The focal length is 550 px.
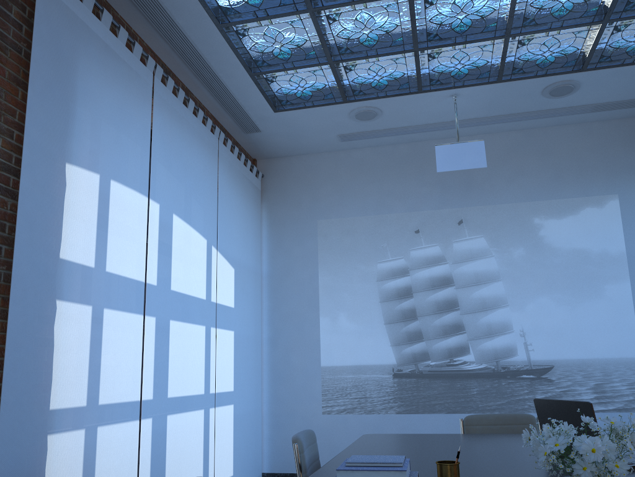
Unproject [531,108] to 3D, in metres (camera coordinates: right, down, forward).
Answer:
(2.33, -1.66, 6.00)

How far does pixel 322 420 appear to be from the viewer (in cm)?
643

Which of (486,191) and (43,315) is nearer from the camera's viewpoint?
(43,315)

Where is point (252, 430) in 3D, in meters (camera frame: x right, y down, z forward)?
(-0.74, 1.91, 6.19)

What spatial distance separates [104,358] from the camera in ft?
11.9

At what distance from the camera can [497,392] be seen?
6.05 m

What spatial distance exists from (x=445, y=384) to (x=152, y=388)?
339 centimetres

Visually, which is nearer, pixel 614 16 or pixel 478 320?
pixel 614 16

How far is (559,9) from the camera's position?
4.37m

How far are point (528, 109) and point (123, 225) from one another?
4.46m

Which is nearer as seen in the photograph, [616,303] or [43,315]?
[43,315]

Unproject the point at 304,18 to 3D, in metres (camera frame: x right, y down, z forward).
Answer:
(-0.11, -1.94, 4.40)

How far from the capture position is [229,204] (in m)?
5.99

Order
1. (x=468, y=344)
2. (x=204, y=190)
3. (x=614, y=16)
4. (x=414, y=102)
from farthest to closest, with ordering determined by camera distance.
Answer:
1. (x=468, y=344)
2. (x=414, y=102)
3. (x=204, y=190)
4. (x=614, y=16)

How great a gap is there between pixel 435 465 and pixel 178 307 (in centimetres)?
282

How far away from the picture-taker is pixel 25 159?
9.95 feet

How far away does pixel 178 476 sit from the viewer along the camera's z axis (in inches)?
176

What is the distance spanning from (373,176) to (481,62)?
2.09 metres

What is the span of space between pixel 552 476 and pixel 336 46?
3.85 m

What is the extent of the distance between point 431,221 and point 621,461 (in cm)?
533

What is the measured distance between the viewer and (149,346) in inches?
164

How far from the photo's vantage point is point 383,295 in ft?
21.5

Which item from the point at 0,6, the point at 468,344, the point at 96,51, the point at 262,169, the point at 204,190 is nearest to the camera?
the point at 0,6
